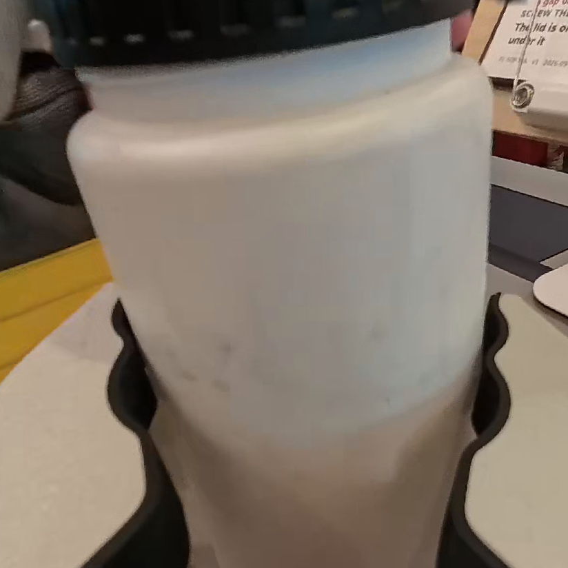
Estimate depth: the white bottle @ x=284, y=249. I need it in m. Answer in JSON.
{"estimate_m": 0.075}
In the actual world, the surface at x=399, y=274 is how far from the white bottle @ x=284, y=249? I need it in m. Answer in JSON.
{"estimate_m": 0.018}
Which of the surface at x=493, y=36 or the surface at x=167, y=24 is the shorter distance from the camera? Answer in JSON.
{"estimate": "surface at x=167, y=24"}
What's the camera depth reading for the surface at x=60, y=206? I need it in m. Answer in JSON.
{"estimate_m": 0.265}
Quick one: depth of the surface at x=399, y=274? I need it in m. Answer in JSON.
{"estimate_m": 0.080}
